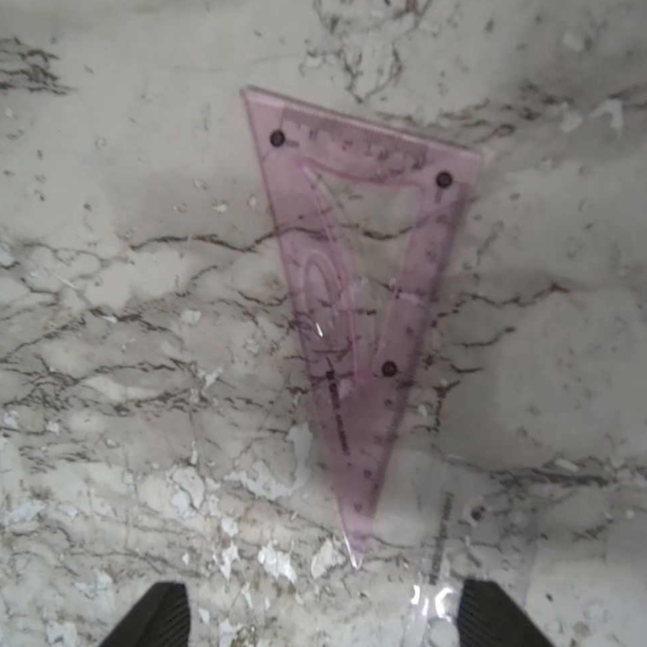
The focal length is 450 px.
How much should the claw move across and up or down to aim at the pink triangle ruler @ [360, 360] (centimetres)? 1.3 to the right, 2.9 up
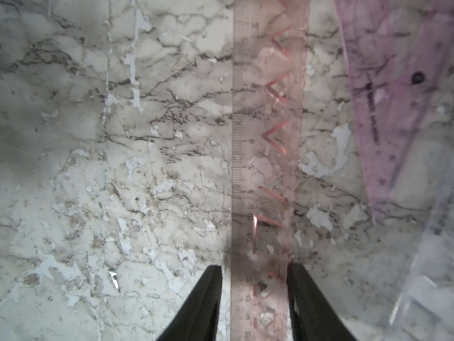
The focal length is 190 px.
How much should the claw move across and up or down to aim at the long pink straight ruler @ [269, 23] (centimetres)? 0.8 to the right, 10.3 up
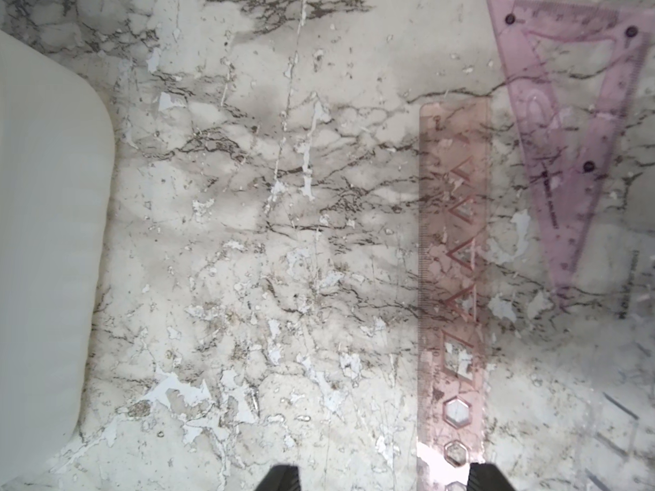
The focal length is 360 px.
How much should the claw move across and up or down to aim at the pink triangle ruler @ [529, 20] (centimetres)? 6.4 to the right, 11.3 up
